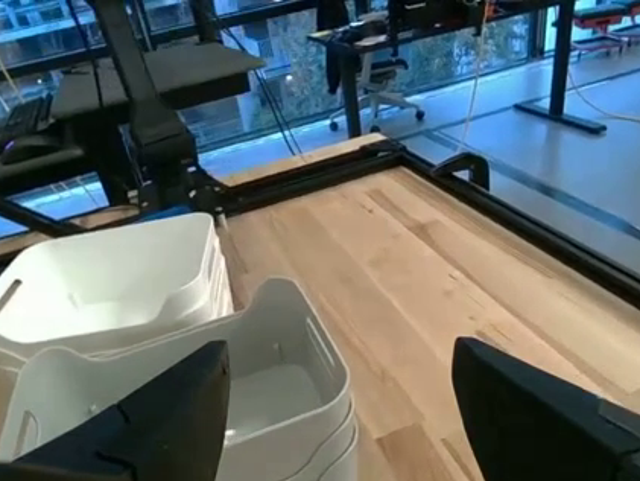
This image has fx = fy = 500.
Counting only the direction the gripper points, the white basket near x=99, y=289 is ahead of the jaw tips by 0.354 meters.
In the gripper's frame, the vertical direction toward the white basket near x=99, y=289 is down.
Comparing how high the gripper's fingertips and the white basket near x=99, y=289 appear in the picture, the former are lower.
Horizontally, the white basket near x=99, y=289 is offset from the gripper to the left.
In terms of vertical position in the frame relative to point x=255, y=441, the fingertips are further up.
